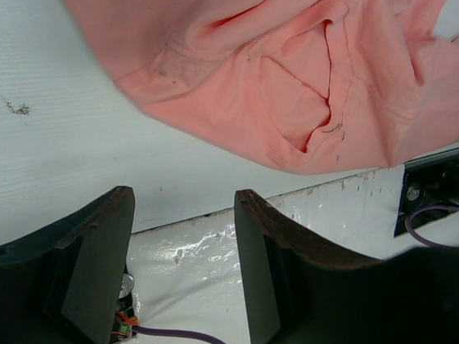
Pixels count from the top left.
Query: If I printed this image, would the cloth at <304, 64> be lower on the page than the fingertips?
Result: no
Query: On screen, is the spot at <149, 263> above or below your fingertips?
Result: below
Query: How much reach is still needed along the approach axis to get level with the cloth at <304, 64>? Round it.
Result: 20 cm
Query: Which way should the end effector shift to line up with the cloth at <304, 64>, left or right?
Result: right
